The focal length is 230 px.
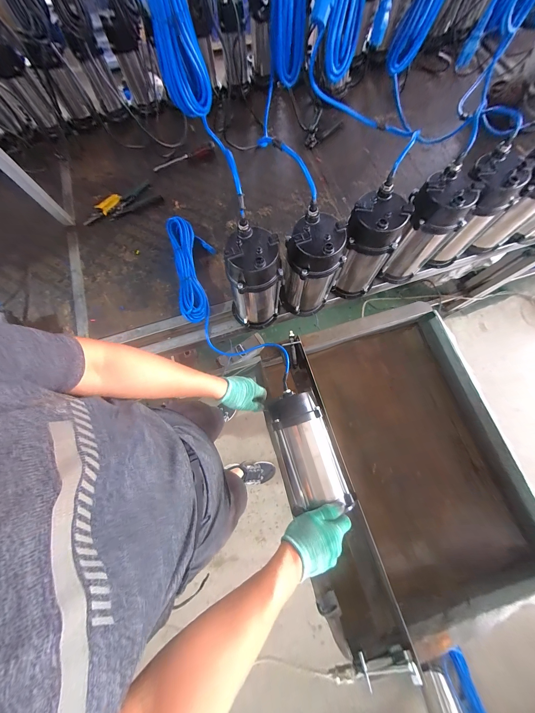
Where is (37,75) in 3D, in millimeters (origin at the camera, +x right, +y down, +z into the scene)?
(-734, -900, 728)

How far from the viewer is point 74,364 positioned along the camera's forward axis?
0.314m

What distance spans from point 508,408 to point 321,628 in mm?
1513

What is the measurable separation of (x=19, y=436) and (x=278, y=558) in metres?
0.395

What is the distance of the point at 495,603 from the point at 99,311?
1267 mm

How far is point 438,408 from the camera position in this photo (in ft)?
2.355

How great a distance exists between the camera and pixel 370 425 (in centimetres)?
78.6

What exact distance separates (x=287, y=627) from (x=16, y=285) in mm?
1785

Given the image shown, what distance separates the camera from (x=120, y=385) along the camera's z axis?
1.254 feet

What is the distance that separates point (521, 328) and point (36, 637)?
217.4cm

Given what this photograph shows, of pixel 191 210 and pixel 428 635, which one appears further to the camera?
pixel 191 210

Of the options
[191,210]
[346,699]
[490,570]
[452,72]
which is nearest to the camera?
[490,570]

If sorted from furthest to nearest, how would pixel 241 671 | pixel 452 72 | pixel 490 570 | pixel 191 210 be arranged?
pixel 452 72
pixel 191 210
pixel 490 570
pixel 241 671

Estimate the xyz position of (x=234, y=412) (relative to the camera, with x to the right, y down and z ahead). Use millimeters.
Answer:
(-195, 329, 1334)

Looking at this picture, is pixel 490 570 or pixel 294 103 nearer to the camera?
pixel 490 570

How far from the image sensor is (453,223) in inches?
20.15

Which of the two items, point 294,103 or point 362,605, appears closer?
point 362,605

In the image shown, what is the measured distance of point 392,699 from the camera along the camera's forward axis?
1.002 m

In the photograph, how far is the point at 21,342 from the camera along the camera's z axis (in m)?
0.258

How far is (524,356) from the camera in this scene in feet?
4.442

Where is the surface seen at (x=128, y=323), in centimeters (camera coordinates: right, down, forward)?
(-42.5, -10.1, 69.5)

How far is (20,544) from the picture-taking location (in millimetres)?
151

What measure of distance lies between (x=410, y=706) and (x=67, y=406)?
182.5 cm
